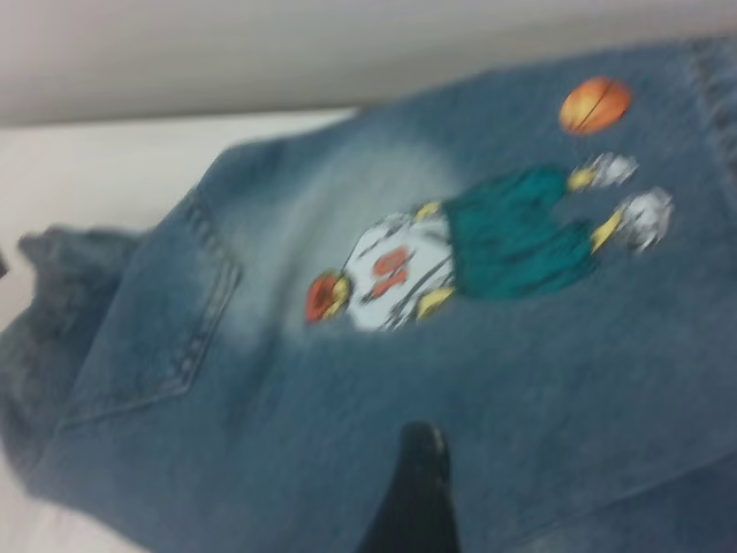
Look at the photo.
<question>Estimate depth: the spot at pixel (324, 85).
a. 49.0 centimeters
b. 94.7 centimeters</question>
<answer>a. 49.0 centimeters</answer>
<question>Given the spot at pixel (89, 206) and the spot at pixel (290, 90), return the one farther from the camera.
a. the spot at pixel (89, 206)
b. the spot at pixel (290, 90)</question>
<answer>a. the spot at pixel (89, 206)</answer>
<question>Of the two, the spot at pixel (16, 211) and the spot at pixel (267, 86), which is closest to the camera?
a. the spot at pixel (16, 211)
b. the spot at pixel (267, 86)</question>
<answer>b. the spot at pixel (267, 86)</answer>
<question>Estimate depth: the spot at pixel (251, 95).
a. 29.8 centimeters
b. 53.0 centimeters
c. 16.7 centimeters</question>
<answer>b. 53.0 centimeters</answer>
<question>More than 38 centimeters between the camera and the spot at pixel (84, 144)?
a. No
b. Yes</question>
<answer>b. Yes</answer>
